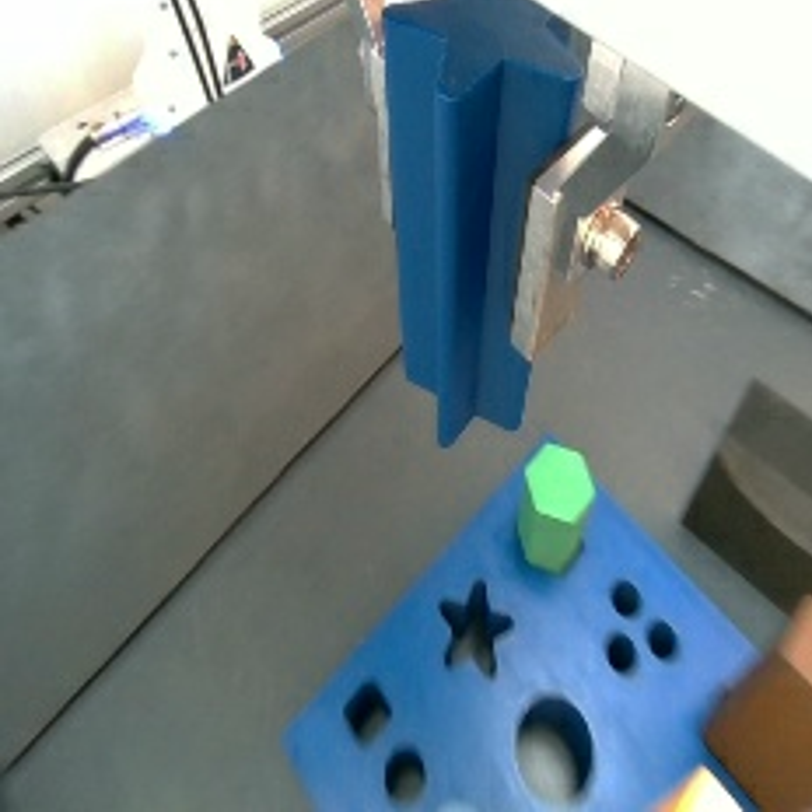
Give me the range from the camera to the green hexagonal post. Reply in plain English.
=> Depth: 31.2 centimeters.
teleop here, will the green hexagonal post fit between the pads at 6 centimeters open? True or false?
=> True.
